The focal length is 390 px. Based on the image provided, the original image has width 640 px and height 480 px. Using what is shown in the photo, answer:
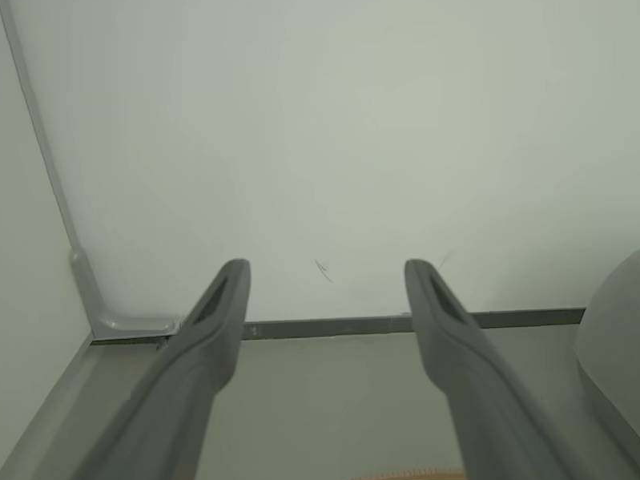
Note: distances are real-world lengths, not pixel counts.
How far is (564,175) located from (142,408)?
89.1cm

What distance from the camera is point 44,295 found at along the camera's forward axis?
2.259 feet

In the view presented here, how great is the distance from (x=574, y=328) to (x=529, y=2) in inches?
28.87

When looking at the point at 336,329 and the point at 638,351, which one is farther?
the point at 336,329

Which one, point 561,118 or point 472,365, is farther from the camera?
point 561,118

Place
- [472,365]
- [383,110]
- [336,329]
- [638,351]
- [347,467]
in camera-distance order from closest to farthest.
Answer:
[472,365] < [638,351] < [347,467] < [383,110] < [336,329]

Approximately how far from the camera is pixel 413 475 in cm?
44.0

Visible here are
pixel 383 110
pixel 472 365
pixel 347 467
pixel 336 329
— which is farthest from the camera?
pixel 336 329

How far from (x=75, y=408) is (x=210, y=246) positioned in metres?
0.40

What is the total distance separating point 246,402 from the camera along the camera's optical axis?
0.74m

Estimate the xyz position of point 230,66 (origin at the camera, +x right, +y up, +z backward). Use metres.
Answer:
(-0.155, 0.301, -0.677)

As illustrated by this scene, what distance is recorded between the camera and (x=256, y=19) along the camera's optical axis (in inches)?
25.49

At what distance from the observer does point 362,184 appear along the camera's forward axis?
766 millimetres

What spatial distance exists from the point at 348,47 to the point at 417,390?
659 millimetres

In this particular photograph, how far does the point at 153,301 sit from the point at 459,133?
73.5 centimetres

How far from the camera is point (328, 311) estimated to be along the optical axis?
88.9cm

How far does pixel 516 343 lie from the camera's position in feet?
2.86

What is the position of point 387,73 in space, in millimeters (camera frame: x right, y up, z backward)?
(120, 297, -683)

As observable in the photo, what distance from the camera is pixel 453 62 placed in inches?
26.58

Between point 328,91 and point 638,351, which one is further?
point 328,91

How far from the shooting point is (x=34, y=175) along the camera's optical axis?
68.5 cm

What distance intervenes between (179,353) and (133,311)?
899mm

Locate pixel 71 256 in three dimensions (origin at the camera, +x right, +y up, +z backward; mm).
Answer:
(-491, -32, -772)
